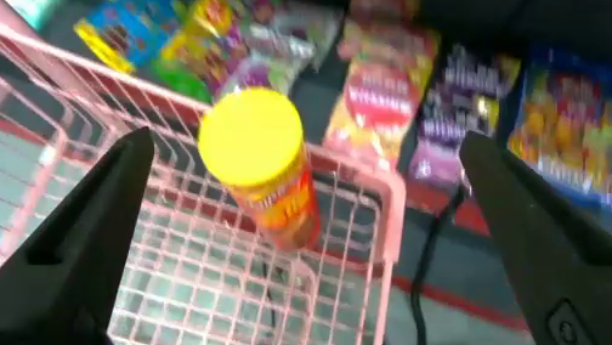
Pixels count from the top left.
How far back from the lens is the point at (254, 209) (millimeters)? 290
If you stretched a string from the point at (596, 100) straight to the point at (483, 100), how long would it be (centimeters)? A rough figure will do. 16
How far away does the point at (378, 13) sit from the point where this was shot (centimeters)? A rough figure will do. 65
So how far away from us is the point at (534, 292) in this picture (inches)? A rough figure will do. 4
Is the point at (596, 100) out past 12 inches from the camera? yes
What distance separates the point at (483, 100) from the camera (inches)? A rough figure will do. 24
